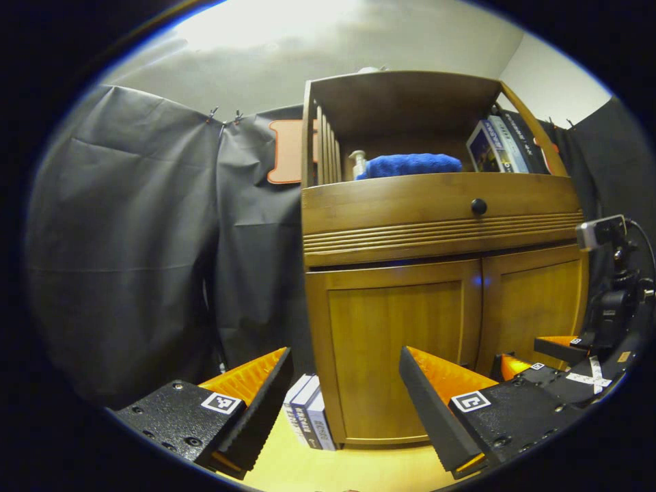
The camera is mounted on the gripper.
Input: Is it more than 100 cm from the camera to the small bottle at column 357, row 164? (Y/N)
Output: N
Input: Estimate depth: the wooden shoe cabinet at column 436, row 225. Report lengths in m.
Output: Its depth is about 0.288 m.
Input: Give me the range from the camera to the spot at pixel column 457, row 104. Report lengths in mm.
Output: Roughly 460 mm.
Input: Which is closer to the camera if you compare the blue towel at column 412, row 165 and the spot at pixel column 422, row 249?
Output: Pretty sure it's the spot at pixel column 422, row 249.
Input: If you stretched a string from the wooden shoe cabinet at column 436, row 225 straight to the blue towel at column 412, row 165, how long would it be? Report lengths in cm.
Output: They're about 14.1 cm apart.
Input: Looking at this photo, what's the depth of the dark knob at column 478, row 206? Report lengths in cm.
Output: Roughly 26.1 cm from the viewpoint.
